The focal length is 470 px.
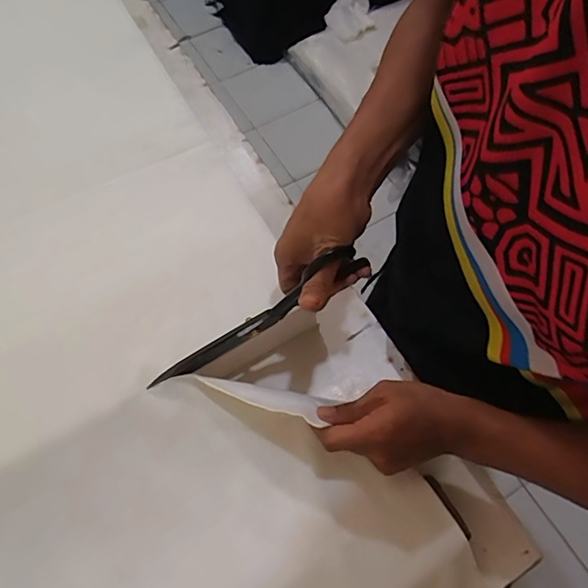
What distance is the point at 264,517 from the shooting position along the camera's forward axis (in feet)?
1.517

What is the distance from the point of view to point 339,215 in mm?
411

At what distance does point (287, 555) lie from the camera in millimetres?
444

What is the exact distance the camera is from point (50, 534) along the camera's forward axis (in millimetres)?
441

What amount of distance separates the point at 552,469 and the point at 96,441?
1.386ft

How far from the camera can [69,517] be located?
448mm

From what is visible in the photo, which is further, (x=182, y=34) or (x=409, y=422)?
(x=182, y=34)

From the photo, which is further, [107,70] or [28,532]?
[107,70]

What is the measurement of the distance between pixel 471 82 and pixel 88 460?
0.473 metres

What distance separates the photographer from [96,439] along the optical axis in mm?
470

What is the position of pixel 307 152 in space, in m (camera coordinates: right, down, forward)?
(0.052, -0.529, 1.771)

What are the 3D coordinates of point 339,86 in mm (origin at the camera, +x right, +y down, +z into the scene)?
(169, -770, 1751)

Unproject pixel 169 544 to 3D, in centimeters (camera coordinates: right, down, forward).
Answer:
(-11.9, 23.9, 45.1)

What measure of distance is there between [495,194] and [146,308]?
362mm

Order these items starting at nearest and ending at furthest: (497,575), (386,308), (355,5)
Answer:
(497,575)
(386,308)
(355,5)

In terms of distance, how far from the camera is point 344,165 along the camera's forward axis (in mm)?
412

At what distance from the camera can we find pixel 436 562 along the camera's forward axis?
1.445 ft

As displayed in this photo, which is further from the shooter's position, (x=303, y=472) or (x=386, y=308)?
(x=386, y=308)

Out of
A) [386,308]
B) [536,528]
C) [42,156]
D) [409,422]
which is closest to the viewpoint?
[409,422]

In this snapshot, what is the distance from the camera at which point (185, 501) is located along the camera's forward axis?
46.9cm

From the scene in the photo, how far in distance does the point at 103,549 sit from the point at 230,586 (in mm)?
124

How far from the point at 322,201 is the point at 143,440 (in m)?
0.299

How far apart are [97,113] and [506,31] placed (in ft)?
1.935
